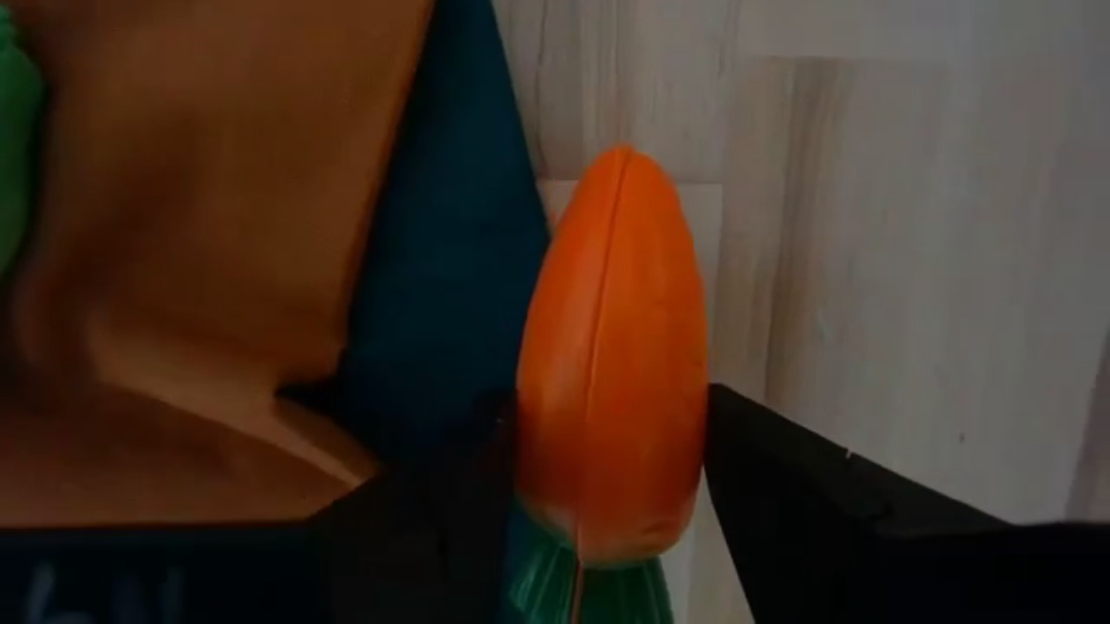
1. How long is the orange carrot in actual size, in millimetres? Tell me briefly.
At full length, the orange carrot measures close to 71 mm.
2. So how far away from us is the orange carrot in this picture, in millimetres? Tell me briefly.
The depth of the orange carrot is 87 mm.
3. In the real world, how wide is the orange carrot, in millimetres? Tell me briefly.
The orange carrot measures 31 mm across.
